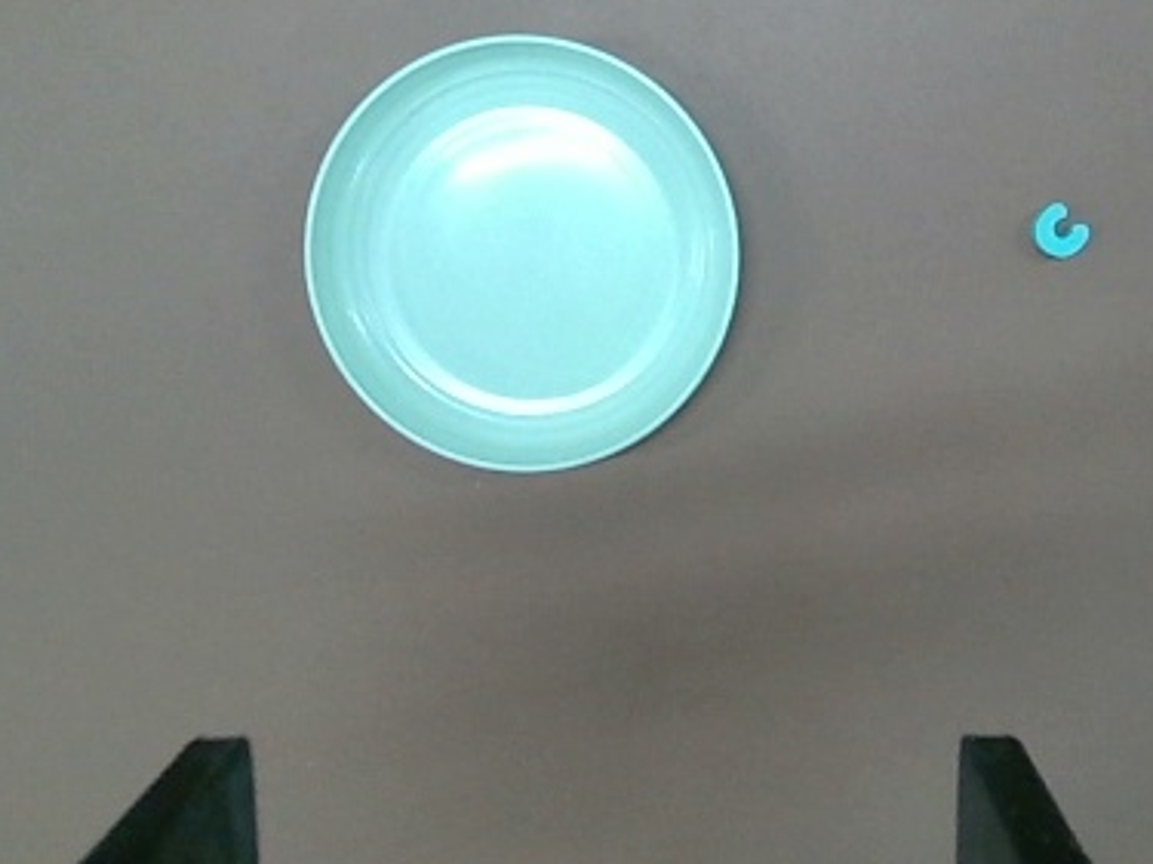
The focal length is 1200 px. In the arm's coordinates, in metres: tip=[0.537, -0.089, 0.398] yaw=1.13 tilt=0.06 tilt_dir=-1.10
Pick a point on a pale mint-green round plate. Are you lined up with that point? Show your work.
Pale mint-green round plate: pixel (524, 222)
Where the gripper would land: (693, 335)
Gap right in the image ≈ -0.078 m
Gap up in the image ≈ 0.053 m
Image right, in the arm's axes = (cos(yaw), sin(yaw)) = (cos(1.13), sin(1.13)) = (0.427, 0.904)
Image up, in the arm's axes = (-sin(yaw), cos(yaw)) = (-0.904, 0.427)
Move = gap right * image right + gap up * image up = -0.078 * (0.427, 0.904) + 0.053 * (-0.904, 0.427) = (-0.081, -0.048) m
Goal = tip + move = (0.537, -0.089) + (-0.081, -0.048) = (0.456, -0.137) m
Distance to move = sqrt((-0.081)^2 + (-0.048)^2) = 0.094 m
Lined up (within 0.02 m)? 0.094 >= 0.02, so no
